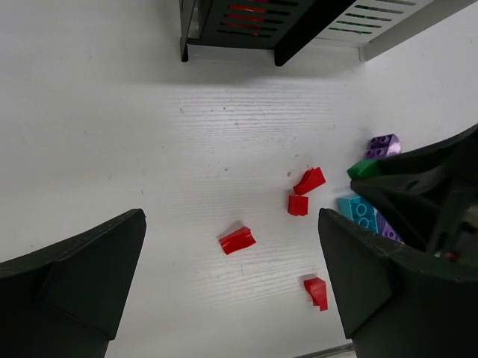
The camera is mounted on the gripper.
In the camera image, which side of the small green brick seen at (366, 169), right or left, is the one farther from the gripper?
right
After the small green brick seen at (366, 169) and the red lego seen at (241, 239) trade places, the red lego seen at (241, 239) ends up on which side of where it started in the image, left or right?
right
